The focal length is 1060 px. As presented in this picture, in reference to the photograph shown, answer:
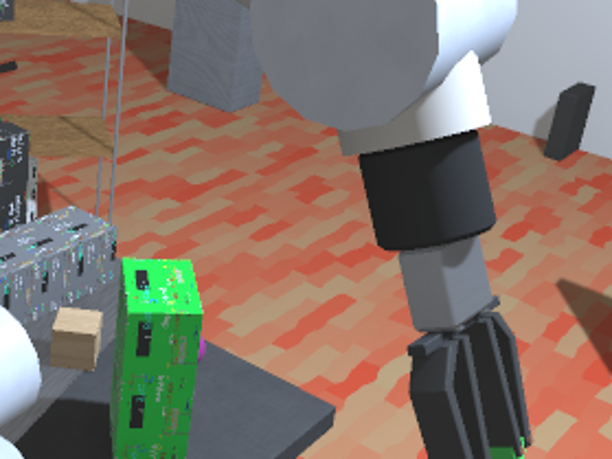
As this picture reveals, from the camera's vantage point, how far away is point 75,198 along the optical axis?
9.452 ft

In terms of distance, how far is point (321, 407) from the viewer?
42.14 inches

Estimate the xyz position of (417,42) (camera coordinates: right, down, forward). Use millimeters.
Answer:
(52, -88, 504)

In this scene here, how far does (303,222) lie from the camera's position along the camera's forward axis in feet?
9.698

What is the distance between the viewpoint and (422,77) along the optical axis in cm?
50.9

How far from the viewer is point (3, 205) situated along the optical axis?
3.803ft

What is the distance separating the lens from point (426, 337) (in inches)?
21.94

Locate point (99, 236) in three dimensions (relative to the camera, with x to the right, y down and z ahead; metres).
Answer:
(-0.230, 0.008, 1.172)

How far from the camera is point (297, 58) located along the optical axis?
21.16 inches

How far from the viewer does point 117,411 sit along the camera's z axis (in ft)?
3.016

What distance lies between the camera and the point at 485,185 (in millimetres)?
562
